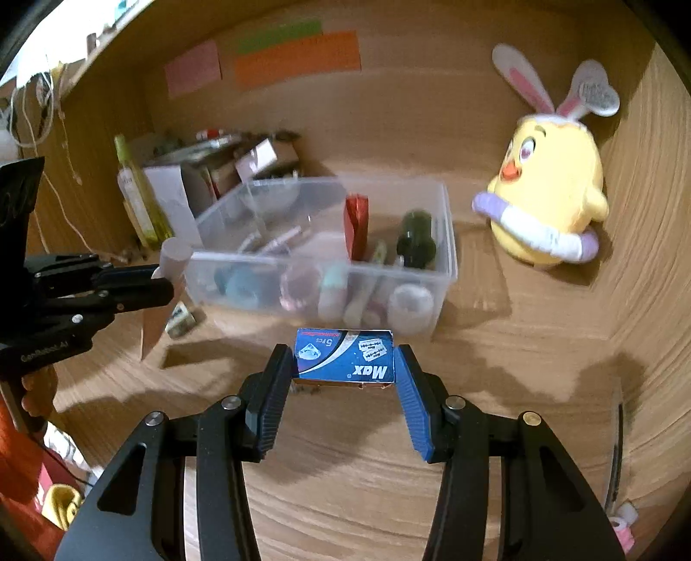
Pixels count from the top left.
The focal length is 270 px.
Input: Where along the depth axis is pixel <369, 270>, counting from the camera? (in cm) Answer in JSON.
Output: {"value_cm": 17.2}
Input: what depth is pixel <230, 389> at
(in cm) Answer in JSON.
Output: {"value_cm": 19.5}
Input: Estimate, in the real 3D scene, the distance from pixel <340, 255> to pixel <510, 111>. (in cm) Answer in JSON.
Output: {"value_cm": 31.0}
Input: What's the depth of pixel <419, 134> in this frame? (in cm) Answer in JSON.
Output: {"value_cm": 32.3}
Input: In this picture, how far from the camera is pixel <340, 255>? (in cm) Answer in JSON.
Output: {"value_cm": 30.9}
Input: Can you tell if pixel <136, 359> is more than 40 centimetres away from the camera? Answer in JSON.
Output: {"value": false}
